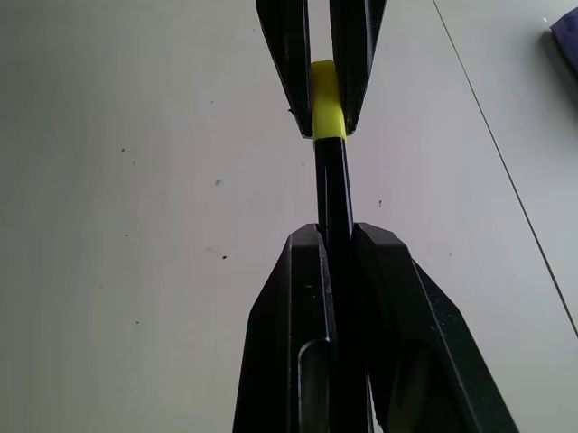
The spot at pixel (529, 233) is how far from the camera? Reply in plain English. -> Its depth is about 22.6 centimeters.
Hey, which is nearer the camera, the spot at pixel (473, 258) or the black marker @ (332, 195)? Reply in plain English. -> That's the black marker @ (332, 195).
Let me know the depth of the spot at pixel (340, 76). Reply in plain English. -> About 10.3 centimeters.
